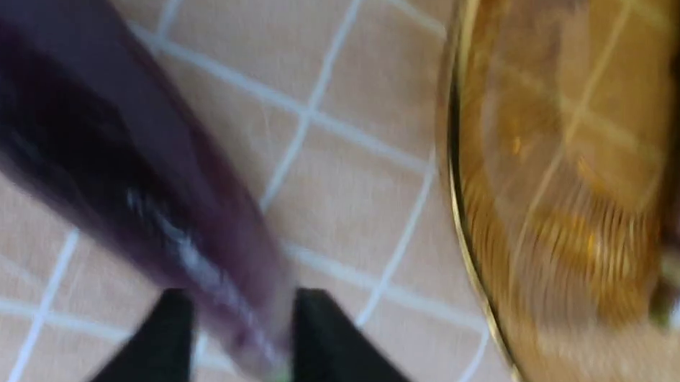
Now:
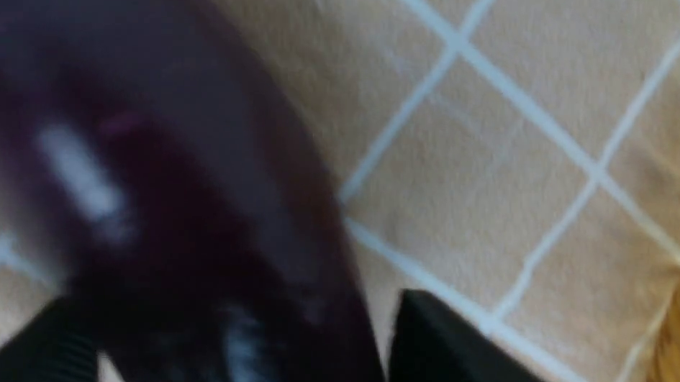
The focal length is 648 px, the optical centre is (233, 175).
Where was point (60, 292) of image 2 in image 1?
on the gripper
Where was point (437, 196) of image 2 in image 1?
[237, 13]
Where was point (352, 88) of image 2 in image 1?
out of view
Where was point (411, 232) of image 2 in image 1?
[224, 45]
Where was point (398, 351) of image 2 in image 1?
on the gripper
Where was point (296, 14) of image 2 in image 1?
out of view
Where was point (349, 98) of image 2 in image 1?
out of view
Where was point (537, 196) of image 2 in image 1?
[320, 3]
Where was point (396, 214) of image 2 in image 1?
[208, 32]
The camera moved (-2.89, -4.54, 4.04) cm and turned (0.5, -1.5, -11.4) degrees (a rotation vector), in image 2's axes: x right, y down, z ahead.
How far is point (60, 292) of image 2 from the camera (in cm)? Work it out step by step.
In image 1: it moves with the camera, so can't triangulate
Estimated depth ≈ 10.0 cm
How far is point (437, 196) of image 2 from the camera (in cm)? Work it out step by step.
In image 1: (237, 13)
Lens distortion: small
With the camera's turn undone = (237, 13) rotated by (-0.5, 1.5, 11.4) degrees = (285, 24)
Parallax in y = 24 - 196 = -172 px
Pixels from centre = 24 - 175 = -151 px
Depth = (focal length · move down - pixels from centre · move ahead) / parallax = (648 · (-4.54) - (-151) · 4.04) / (-172) = (-2941.92 - (-610.04)) / (-172) = -2331.88 / (-172) = 13.6 cm
